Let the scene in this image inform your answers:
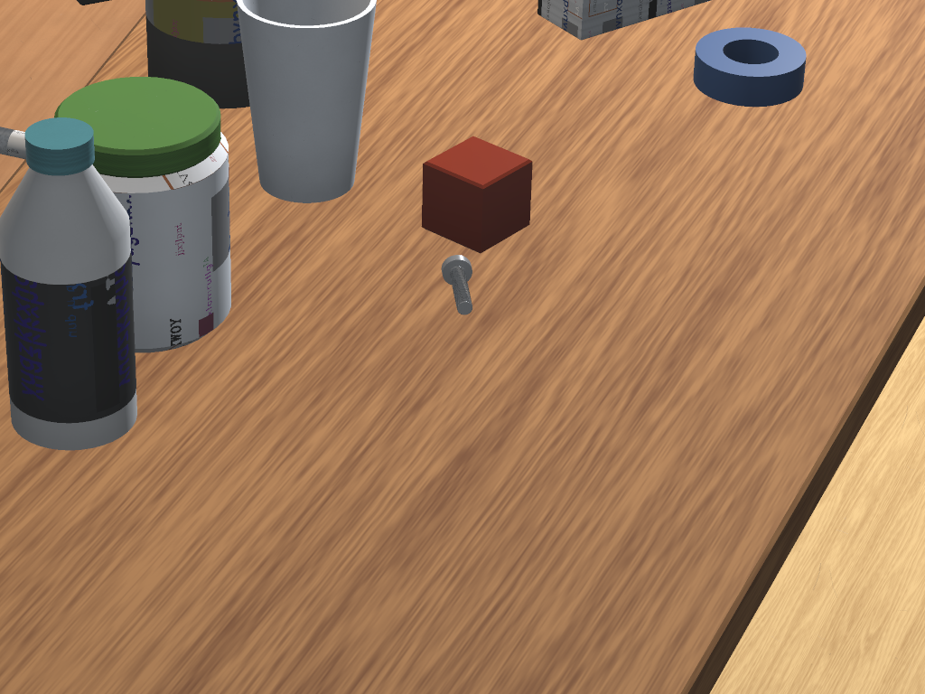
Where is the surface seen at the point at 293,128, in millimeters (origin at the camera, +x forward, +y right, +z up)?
(1493, -88, 113)

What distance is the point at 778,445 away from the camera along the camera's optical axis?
4.393 feet

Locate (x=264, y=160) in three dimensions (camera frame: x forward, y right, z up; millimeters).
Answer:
(1518, -104, 98)

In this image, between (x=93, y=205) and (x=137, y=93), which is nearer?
(x=93, y=205)

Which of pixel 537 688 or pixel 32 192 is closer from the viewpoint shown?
pixel 537 688

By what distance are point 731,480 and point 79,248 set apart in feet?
1.023

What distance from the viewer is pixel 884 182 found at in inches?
61.31

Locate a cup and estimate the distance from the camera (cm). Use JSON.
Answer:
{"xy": [306, 92], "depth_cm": 147.9}

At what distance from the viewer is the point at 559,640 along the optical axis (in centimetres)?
121.1

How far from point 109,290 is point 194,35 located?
1.101ft

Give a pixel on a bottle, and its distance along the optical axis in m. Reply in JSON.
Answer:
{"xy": [68, 295], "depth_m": 1.277}

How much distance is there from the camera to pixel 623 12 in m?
1.705

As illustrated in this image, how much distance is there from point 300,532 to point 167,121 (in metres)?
0.217

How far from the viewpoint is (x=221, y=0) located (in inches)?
62.00

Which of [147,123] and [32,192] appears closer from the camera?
[32,192]

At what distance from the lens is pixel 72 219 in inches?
49.84

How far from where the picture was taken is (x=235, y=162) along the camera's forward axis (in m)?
1.558

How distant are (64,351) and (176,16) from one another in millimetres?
348

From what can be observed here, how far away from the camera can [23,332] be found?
129.3cm
